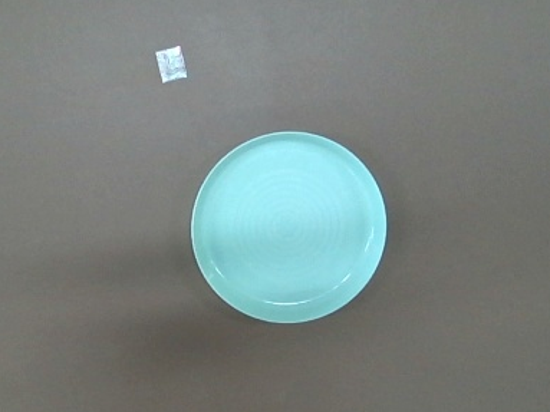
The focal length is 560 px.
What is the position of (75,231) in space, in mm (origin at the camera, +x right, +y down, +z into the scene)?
(-196, 25, 527)

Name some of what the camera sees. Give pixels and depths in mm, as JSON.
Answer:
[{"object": "green plate", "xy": [289, 227], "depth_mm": 545}]

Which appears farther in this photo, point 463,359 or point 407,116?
point 463,359

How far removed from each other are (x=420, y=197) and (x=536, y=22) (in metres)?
0.188

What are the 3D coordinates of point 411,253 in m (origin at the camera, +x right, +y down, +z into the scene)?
(0.132, 0.047, 0.562)

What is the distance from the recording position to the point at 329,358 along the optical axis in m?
0.569

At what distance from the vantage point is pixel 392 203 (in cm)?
55.4

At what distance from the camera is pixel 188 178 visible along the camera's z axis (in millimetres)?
531

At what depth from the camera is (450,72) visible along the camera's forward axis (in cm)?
54.1

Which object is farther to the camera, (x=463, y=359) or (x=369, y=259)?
(x=463, y=359)

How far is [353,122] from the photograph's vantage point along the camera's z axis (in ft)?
1.770

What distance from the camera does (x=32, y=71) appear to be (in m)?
0.503

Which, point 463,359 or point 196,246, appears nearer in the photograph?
point 196,246

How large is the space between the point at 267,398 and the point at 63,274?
0.243m

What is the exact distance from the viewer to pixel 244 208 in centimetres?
53.8

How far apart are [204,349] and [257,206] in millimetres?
156

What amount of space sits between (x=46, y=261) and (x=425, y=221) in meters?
0.374

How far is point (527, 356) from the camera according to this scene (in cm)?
58.8
